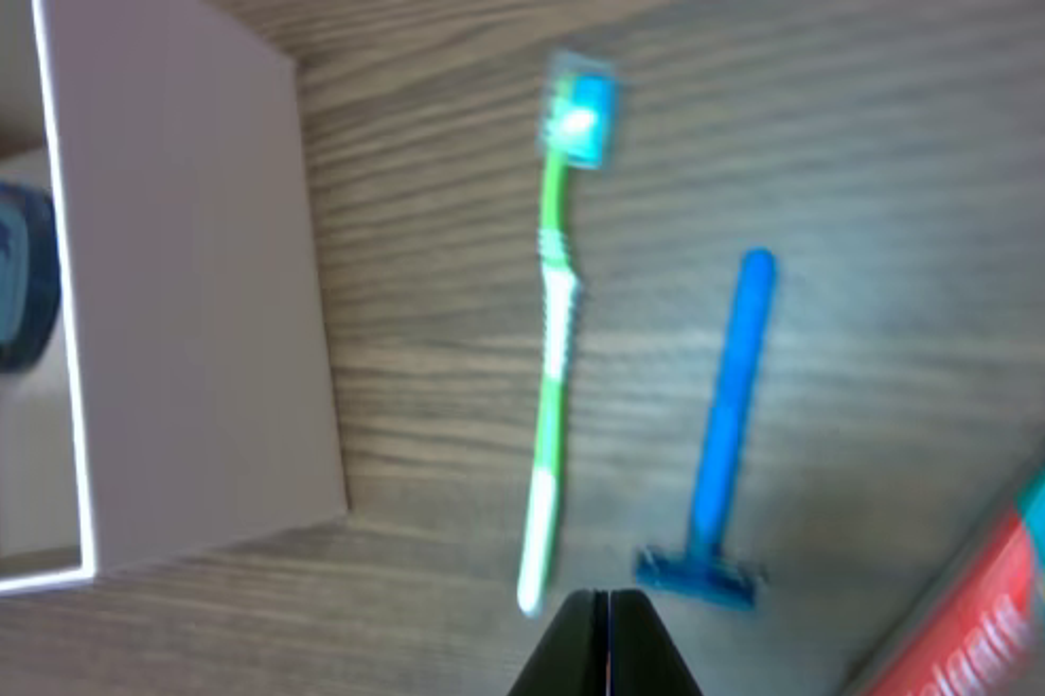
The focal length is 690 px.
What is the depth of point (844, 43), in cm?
22.4
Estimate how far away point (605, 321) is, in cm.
24.1
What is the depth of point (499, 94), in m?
0.256
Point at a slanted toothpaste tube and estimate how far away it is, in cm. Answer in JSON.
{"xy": [976, 627], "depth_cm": 19.0}
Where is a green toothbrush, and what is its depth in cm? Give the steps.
Pixel: (581, 94)
Edges: (517, 602), (585, 61)
Size in pixels = √((585 − 517)² + (602 − 61)²) = 545 px
Real size ≈ 19.1 cm
Distance = focal length × real size / size in pixels = 690 × 19.1 / 545 = 24.2 cm
